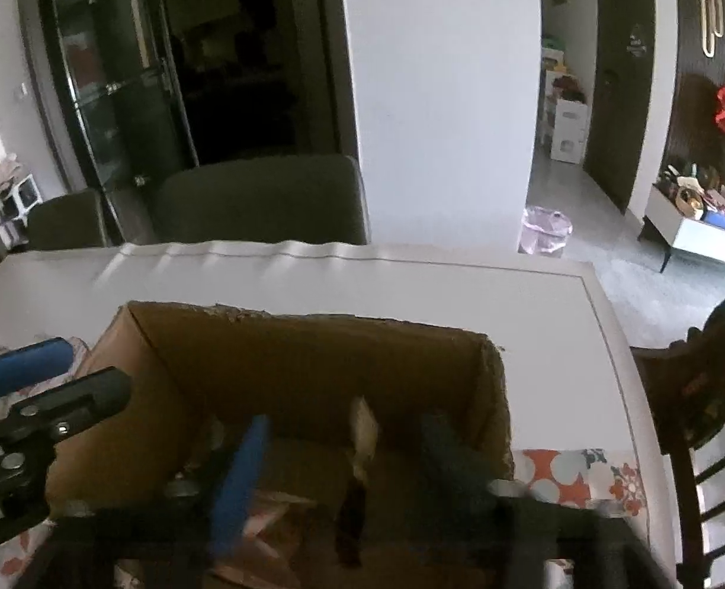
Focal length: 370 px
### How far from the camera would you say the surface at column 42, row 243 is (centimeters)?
Roughly 66.6 cm

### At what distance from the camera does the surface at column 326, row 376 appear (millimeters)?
Roughly 211 mm

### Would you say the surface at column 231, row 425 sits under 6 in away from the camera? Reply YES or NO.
NO

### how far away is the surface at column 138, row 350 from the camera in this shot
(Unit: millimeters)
Roughly 219 mm

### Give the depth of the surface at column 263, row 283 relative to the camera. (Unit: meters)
Roughly 0.467 m

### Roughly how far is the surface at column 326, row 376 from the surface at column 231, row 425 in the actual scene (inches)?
Roughly 5.0 in

